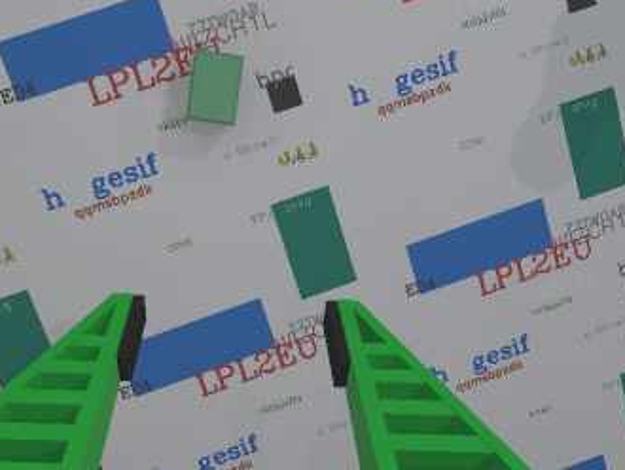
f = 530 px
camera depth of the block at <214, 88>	22 centimetres
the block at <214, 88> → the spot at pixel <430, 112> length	11 centimetres
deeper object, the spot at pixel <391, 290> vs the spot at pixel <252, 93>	the spot at pixel <391, 290>
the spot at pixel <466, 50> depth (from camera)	26 centimetres
